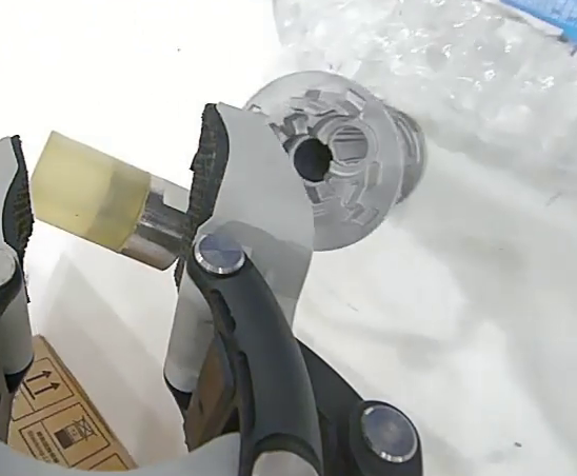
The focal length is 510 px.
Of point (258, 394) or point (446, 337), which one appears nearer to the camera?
point (258, 394)

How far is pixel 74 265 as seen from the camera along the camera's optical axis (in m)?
0.31

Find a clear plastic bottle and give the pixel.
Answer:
(535, 17)

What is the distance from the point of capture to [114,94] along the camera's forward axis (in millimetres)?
270

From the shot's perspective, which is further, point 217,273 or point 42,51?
point 42,51

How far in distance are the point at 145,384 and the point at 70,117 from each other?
0.17 metres

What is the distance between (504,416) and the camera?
209mm

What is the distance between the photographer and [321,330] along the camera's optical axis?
0.24 meters

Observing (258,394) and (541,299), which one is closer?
(258,394)

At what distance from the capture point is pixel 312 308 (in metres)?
0.24

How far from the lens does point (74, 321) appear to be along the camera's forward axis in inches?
12.50

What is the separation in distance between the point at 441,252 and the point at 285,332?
0.450ft

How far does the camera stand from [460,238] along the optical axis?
205 millimetres

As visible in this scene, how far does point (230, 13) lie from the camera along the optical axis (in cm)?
22.7

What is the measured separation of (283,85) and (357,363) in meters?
0.12

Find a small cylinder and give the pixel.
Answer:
(93, 200)

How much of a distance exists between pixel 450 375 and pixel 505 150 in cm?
8.3

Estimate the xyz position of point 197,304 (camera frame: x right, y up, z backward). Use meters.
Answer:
(-0.016, -0.012, -0.090)

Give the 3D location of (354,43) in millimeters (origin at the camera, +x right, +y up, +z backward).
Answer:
(21, 62, -167)
